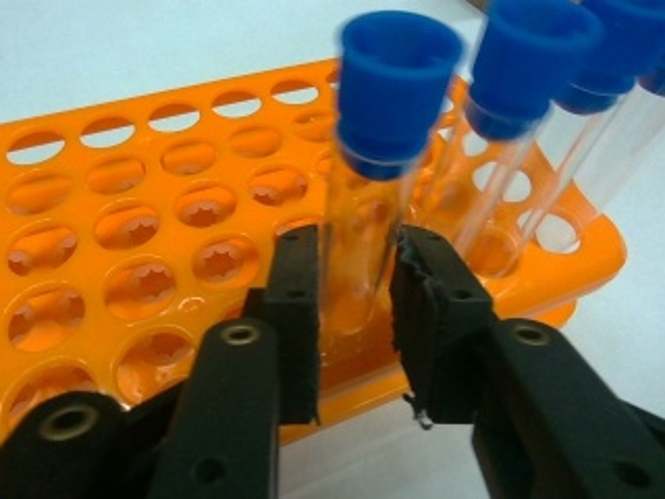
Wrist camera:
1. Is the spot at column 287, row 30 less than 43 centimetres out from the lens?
Yes.
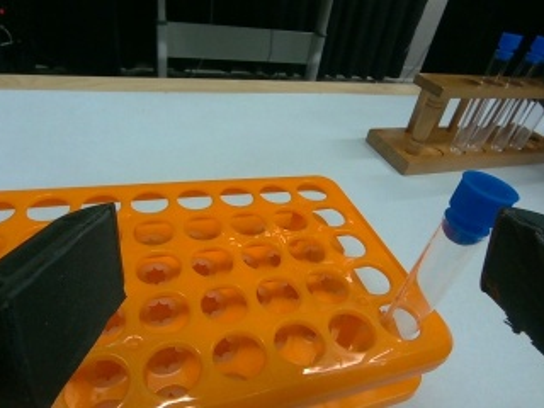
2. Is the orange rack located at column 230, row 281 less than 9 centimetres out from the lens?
No.
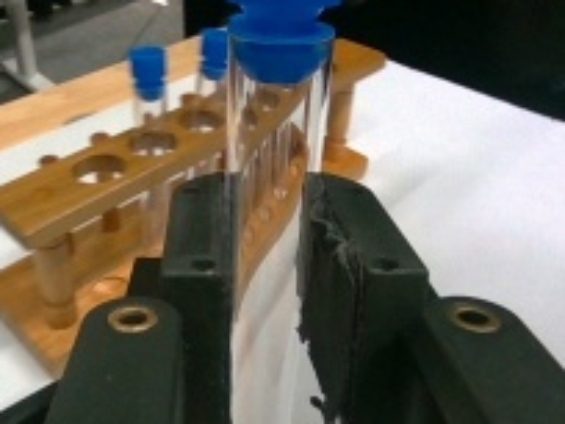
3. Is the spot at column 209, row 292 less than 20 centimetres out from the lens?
Yes.
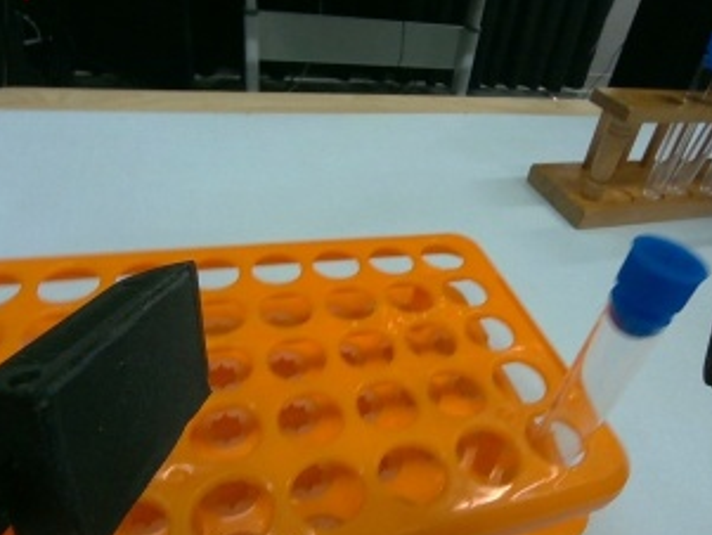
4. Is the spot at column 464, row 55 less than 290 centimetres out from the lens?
Yes.
